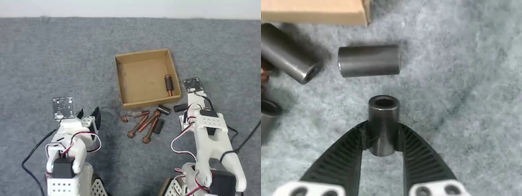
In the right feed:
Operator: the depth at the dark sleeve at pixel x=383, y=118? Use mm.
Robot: About 103 mm from the camera.
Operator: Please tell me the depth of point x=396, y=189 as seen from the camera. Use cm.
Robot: Approximately 13.5 cm.
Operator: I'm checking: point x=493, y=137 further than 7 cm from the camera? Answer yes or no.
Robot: Yes
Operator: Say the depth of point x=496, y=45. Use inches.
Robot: 4.8 in, roughly.
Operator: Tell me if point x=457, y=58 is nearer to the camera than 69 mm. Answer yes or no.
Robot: No
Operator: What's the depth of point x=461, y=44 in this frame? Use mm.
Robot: 121 mm.
